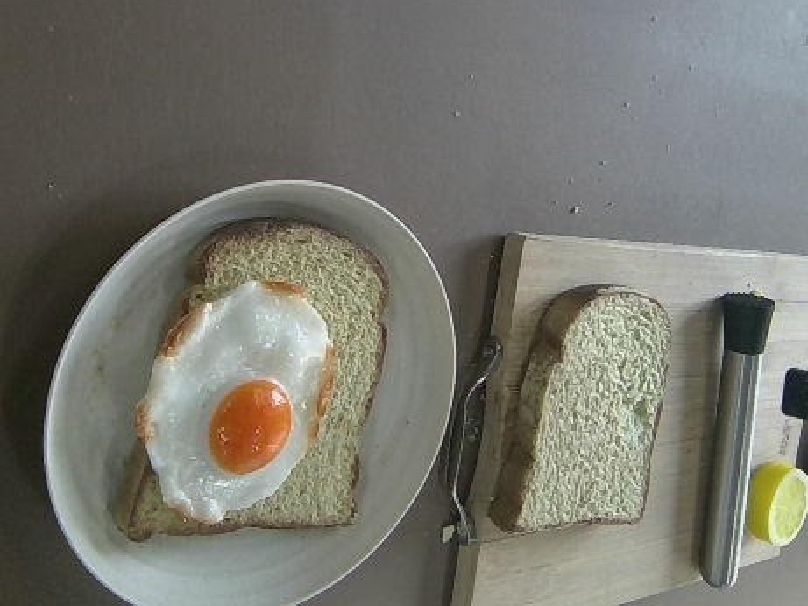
(1) What's the depth of the egg seen at <230, 414> in this frame? Tell me briefly.
Solution: The depth of the egg seen at <230, 414> is 341 millimeters.
(2) How wide does the egg seen at <230, 414> measure? Tell me briefly.
Solution: The span of the egg seen at <230, 414> from edge to edge is 88 millimeters.
